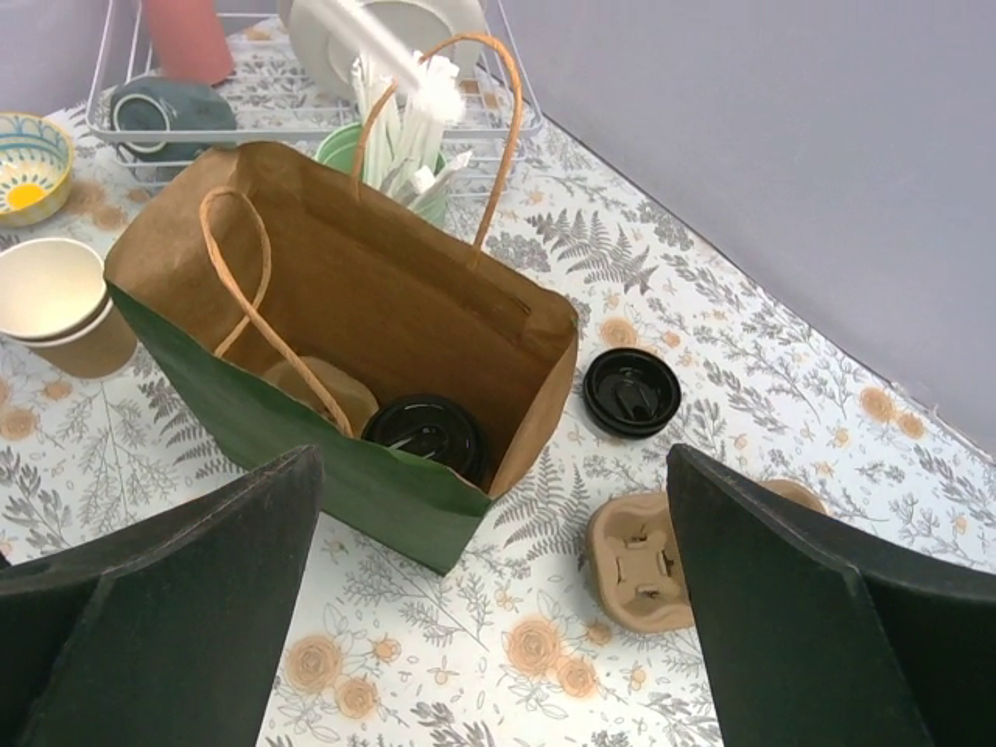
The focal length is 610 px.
Input: The paper bag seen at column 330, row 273: left or right of the hand?
Output: Left!
Input: What's the z-distance of the paper bag from the camera (m)?
Output: Roughly 0.398 m from the viewpoint.
Input: From the tips of the fingers, how far is it to the green paper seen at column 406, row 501 (m)?
Output: About 0.168 m.
